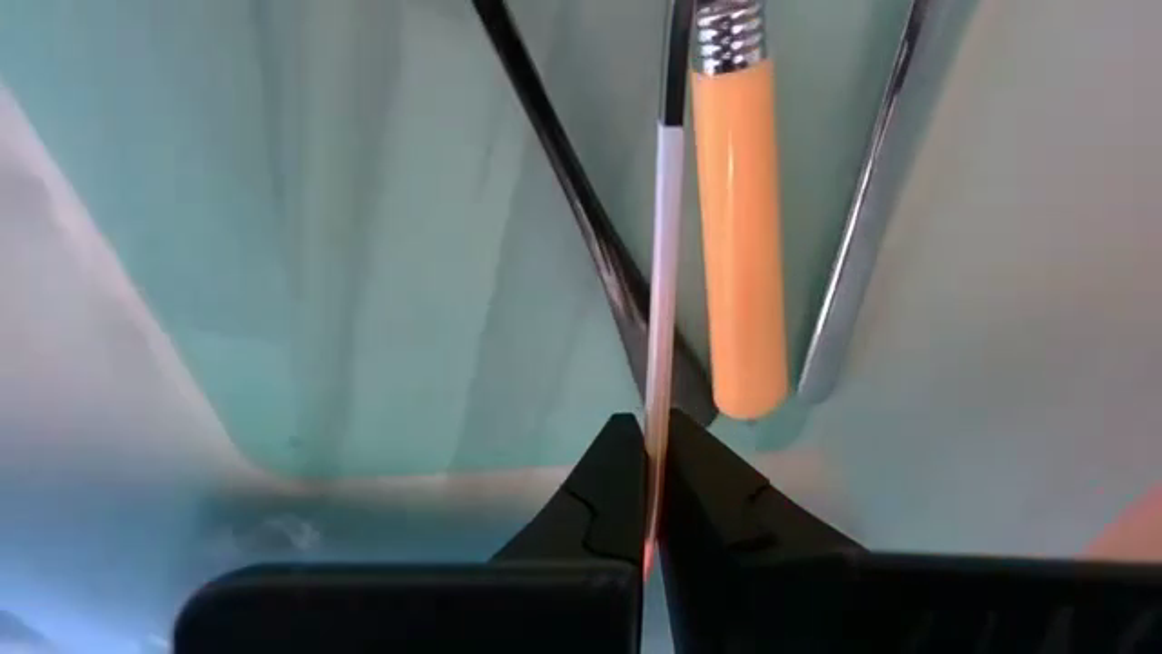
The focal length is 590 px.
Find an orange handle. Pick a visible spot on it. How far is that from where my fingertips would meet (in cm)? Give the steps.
Where the fingertips would meet: at (640, 435), depth ≈ 11.0 cm
Orange handle: at (736, 144), depth ≈ 10.2 cm
Ahead = object depth − fingertip depth = 10.2 − 11.0 = -0.8 cm
Right of the fingertips ≈ 1.6 cm
Down from the fingertips ≈ -5.2 cm
Distance = √(ahead² + right² + down²) = √((-0.8)² + 1.6² + (-5.2)²) = 5.5 cm
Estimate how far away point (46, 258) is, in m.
0.121
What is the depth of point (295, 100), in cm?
10.4
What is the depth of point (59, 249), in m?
0.120
